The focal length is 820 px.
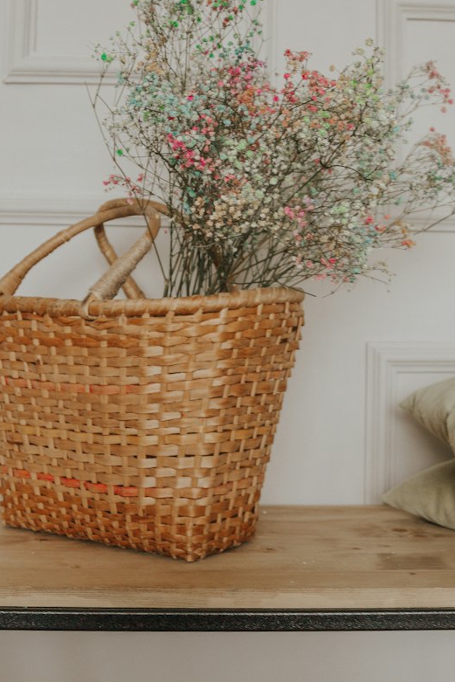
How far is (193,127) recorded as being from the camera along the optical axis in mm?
1138

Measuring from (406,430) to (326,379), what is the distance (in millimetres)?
190

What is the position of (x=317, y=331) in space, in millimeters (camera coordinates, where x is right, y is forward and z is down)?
(179, 1616, -19)

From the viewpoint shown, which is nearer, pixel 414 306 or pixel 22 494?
pixel 22 494

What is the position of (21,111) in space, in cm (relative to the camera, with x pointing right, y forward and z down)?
(-40, 161, -45)

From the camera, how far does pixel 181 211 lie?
1239 mm

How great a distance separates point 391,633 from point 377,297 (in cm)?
67

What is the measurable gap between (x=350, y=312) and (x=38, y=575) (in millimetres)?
812

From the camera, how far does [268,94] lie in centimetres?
116

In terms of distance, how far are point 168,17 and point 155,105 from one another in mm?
168

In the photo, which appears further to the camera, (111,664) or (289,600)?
(111,664)

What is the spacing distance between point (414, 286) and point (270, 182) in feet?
1.99

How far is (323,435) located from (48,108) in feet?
2.74

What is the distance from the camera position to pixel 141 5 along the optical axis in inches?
49.6

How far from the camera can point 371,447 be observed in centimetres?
162

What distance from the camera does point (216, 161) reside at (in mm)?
1104

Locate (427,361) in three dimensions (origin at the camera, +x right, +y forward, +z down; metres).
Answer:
(0.40, 1.61, 0.04)

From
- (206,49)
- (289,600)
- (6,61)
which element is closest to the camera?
(289,600)

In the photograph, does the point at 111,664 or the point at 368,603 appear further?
the point at 111,664

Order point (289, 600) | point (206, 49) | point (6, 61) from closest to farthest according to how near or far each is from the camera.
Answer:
point (289, 600) < point (206, 49) < point (6, 61)

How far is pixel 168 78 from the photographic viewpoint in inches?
46.8

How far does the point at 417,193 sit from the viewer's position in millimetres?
1563

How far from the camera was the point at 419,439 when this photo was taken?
1625 millimetres
